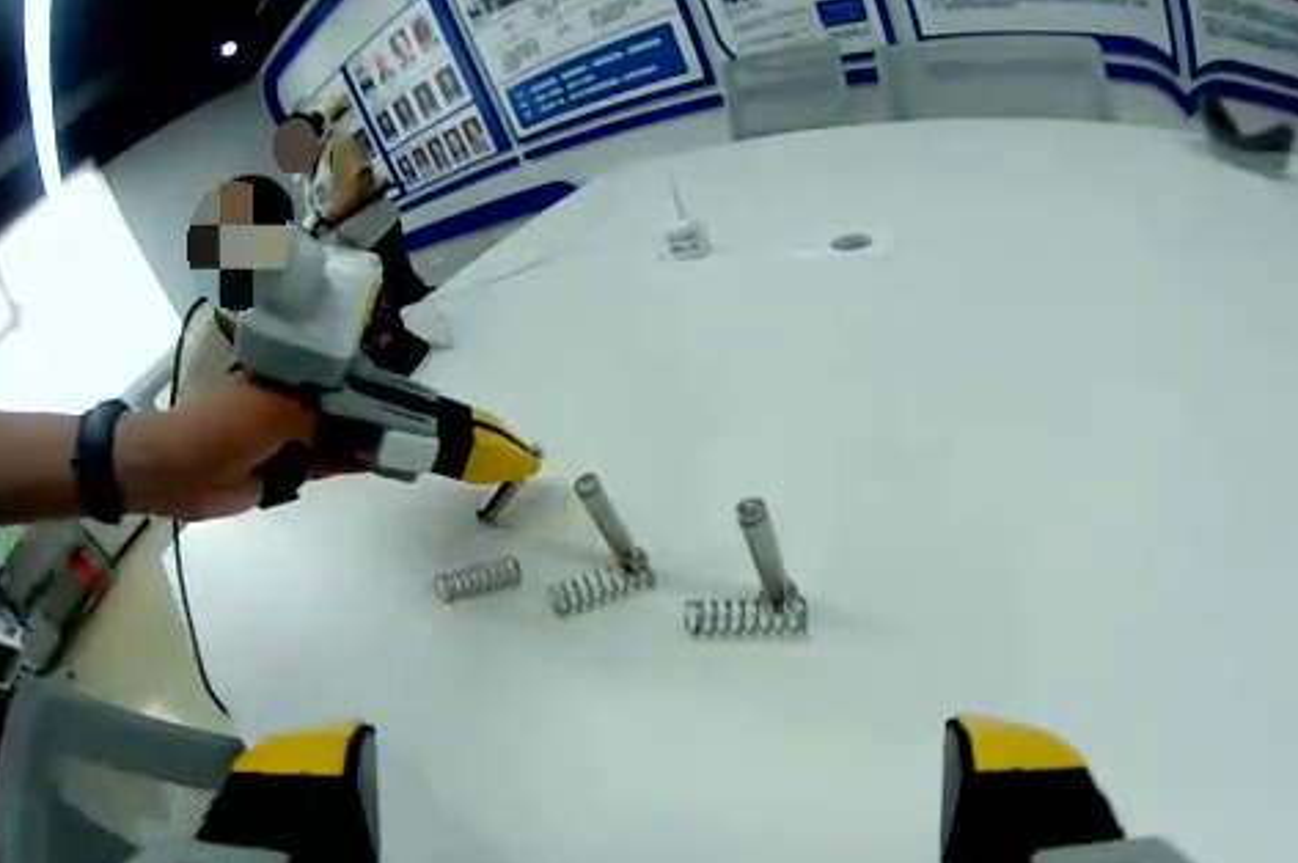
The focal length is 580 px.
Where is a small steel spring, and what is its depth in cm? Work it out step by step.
Position in the image: (606, 586)
Edge pixels: (555, 602), (651, 570)
Span in the image = √((651 - 555)² + (602 - 570)²) = 101 px
Physical span ≈ 5.1 cm
Depth = focal length · physical span / span in the image = 580 · 5.1 / 101 = 29.3 cm
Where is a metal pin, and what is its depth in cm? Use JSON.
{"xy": [752, 512], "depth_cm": 21.0}
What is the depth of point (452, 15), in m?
2.169
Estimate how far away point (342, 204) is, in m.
1.869
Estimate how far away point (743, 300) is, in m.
0.465
